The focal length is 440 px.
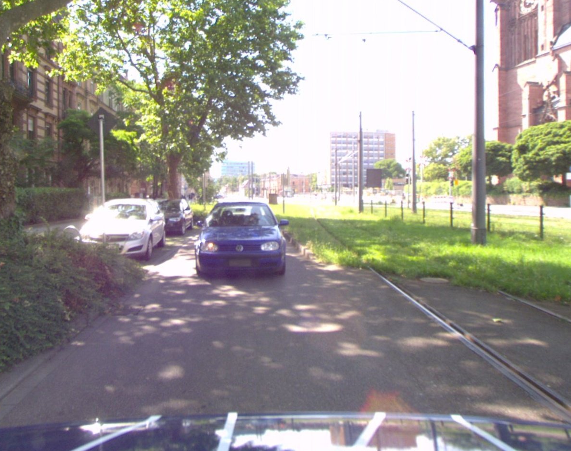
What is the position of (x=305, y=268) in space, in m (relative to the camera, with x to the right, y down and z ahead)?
(0.35, 0.94, 9.89)

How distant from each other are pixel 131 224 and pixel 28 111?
25.6 meters

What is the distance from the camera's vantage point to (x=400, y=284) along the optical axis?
27.1ft

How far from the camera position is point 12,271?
17.4ft

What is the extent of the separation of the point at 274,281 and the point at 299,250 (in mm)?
3619

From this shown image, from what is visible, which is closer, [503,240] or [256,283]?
[256,283]

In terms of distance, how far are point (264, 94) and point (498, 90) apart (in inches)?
2394

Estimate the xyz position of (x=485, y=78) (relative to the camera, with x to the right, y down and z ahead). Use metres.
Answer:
(4.93, -3.75, 11.53)

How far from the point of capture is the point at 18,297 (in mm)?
4565

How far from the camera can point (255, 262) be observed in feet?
26.4

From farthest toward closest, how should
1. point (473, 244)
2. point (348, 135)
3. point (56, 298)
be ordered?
1. point (348, 135)
2. point (473, 244)
3. point (56, 298)

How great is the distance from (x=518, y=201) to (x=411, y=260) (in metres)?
45.0

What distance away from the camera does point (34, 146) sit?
2804 centimetres

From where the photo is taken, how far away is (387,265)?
9605 mm

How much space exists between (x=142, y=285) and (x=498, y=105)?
75326 mm

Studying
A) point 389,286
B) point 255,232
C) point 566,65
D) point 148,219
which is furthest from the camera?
point 566,65

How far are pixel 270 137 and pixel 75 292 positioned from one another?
2083 centimetres

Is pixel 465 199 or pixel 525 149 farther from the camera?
pixel 465 199

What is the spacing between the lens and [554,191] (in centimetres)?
4473

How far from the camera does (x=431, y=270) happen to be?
9.09 metres

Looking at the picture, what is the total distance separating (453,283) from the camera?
26.4 feet

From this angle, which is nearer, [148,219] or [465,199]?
[148,219]

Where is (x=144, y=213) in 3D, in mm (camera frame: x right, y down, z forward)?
(-3944, -335, 11564)
